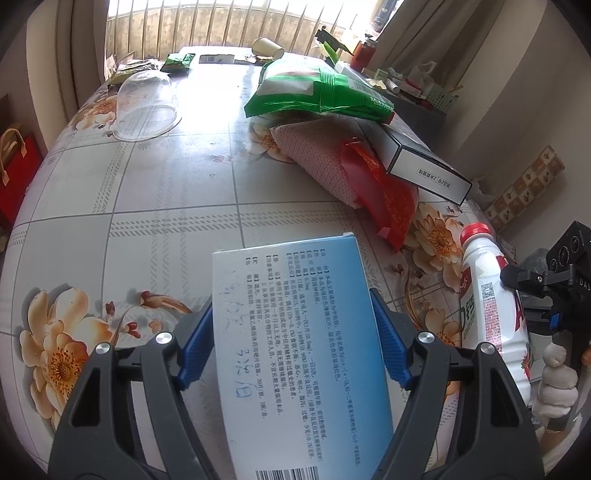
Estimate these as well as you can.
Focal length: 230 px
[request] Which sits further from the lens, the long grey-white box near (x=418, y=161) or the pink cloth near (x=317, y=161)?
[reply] pink cloth
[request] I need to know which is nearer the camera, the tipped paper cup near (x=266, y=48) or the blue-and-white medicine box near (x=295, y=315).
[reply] blue-and-white medicine box
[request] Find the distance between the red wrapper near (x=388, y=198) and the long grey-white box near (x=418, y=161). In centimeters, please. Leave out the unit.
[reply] 3.7
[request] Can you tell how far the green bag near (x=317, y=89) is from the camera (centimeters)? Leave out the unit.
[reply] 16.6
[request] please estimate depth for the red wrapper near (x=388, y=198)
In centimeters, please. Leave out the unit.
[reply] 16.4
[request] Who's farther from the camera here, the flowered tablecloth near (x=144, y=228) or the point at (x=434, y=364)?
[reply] flowered tablecloth near (x=144, y=228)
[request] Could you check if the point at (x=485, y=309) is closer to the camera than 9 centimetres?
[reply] No.
